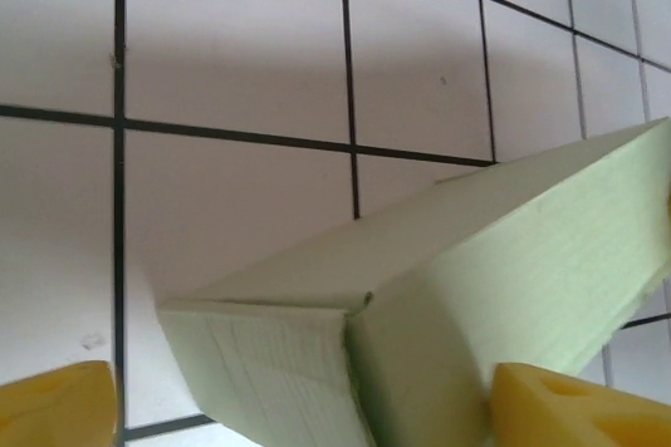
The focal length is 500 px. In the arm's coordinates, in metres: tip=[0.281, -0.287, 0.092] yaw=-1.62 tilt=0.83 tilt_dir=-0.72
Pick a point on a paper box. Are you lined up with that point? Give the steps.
Paper box: at (347, 353)
Where the gripper would land, going straight down: (300, 387)
Error right in the image ≈ -0.001 m
Error up in the image ≈ 0.008 m
Image right, in the arm's axes = (cos(yaw), sin(yaw)) = (cos(-1.62), sin(-1.62)) = (-0.049, -0.999)
Image up, in the arm's axes = (-sin(yaw), cos(yaw)) = (0.999, -0.049)
Move = error right * image right + error up * image up = -0.001 * (-0.049, -0.999) + 0.008 * (0.999, -0.049) = (0.008, 0.001) m
New position = tip + move = (0.281, -0.287) + (0.008, 0.001) = (0.289, -0.286) m
Distance to move = sqrt(0.008^2 + 0.001^2) = 0.008 m
Lined up (within 0.02 m)? 0.008 < 0.02, so yes
